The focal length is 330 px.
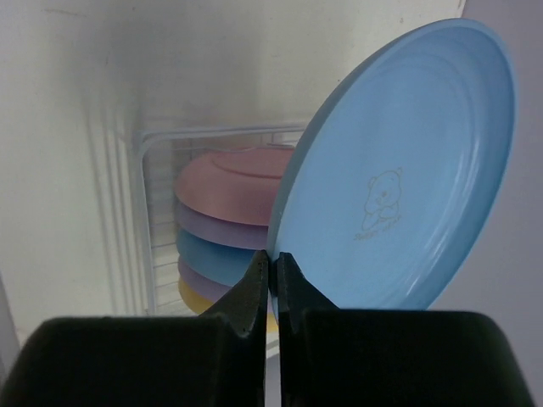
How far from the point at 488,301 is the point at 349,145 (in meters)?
0.614

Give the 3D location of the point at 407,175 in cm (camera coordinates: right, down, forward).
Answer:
(8.0, -1.9, 20.1)

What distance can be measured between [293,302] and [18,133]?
327 mm

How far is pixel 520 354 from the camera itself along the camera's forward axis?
58.3 centimetres

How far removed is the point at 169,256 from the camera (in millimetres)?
439

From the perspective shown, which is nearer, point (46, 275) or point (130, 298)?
point (46, 275)

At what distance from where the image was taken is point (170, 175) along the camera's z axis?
0.394 meters

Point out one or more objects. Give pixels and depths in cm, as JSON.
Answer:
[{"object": "yellow plate", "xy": [191, 298], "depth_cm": 32.6}, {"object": "lilac plate", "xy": [221, 225], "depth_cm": 27.2}, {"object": "blue plate", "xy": [399, 170], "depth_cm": 19.4}, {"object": "pink plate", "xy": [237, 183], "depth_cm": 27.2}, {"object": "purple plate", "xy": [198, 278], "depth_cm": 31.0}]

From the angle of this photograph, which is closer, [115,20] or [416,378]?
[416,378]

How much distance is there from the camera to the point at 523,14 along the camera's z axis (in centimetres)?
51.3

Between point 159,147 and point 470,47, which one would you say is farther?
point 159,147

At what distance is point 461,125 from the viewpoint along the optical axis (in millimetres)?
206

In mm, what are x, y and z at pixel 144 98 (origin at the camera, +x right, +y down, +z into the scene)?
(-136, -111, 344)

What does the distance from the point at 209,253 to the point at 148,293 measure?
20.1cm

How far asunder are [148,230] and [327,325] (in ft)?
1.339

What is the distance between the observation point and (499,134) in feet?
0.705

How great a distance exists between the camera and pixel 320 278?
18.7 cm

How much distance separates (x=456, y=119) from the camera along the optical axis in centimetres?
20.1
